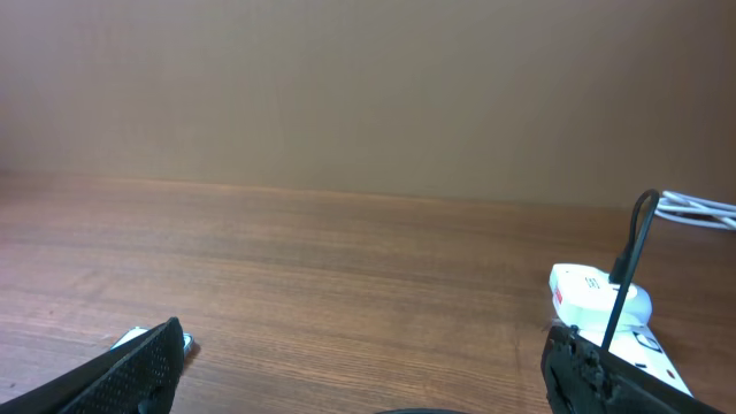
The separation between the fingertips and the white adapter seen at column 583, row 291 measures 29.3cm.
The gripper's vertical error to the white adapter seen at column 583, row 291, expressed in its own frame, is 12.7cm down.
